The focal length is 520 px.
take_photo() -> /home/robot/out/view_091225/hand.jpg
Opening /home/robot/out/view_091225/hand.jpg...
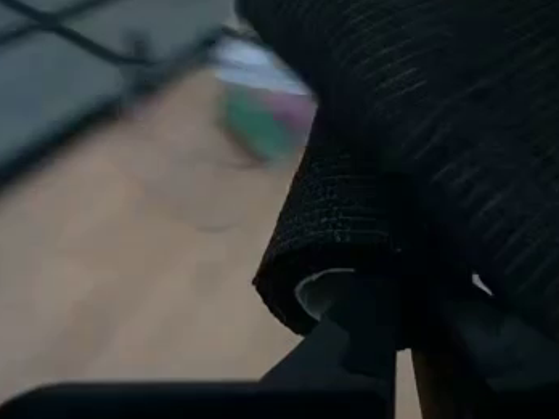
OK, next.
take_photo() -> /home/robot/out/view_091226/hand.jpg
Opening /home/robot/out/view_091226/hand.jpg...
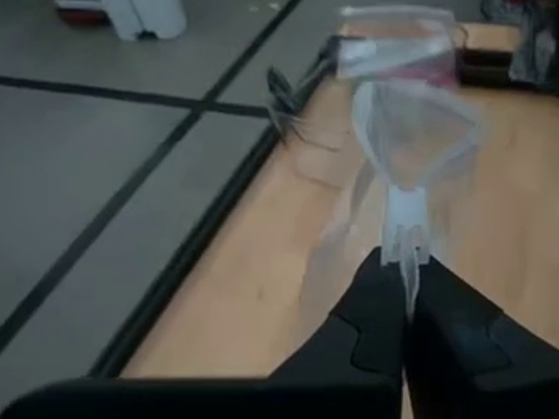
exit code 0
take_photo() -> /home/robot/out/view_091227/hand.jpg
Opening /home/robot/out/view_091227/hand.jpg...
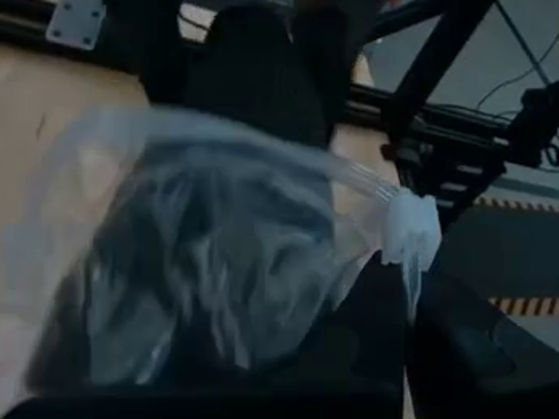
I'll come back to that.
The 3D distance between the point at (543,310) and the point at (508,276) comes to 0.166 metres.
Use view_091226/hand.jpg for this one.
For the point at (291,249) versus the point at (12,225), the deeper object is the point at (12,225).
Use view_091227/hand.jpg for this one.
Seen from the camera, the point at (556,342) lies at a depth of 1.663 metres.
